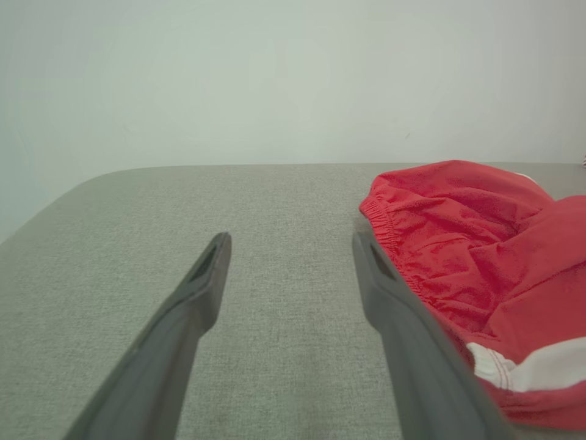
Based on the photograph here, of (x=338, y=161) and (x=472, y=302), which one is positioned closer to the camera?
(x=472, y=302)

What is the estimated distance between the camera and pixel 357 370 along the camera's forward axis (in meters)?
0.192

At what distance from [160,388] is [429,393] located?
0.184 ft

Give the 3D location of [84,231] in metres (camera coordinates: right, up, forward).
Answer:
(-0.234, -0.012, 0.324)

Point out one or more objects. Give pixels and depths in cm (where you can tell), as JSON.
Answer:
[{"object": "elastic waistband", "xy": [392, 245]}, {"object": "garment", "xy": [507, 269], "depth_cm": 22.5}]

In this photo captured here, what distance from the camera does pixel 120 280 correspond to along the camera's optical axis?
25.4 cm

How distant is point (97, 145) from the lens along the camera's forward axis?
63.4 centimetres

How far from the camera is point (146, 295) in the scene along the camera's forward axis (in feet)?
0.785

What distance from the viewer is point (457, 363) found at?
62 mm

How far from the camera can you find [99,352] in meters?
0.198

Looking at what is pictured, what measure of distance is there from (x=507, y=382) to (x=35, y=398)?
0.280 m

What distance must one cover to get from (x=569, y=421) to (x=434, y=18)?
0.640m

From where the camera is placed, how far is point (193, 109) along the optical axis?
61.2 cm

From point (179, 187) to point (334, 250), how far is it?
0.804 ft

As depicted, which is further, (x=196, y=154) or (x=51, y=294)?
(x=196, y=154)

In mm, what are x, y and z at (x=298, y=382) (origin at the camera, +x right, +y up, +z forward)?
(4, -105, 187)

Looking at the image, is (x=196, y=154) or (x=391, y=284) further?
(x=196, y=154)

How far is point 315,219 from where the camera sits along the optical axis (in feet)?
1.059
